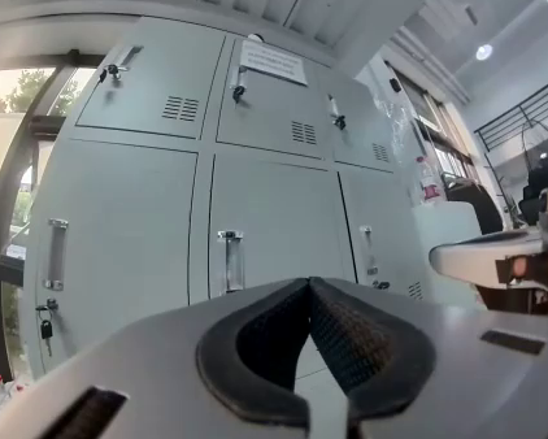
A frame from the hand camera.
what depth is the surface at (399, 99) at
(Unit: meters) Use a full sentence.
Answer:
From where the picture was taken, the surface at (399, 99) is about 1.750m away.
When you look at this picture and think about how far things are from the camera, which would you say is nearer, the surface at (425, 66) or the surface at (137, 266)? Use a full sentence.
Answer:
Between the surface at (425, 66) and the surface at (137, 266), the one that comes first in depth is the surface at (137, 266).
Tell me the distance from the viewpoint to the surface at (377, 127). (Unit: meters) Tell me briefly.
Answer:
The depth at the surface at (377, 127) is 0.587m.
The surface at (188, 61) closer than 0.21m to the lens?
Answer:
No
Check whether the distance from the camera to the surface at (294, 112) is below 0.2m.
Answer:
No
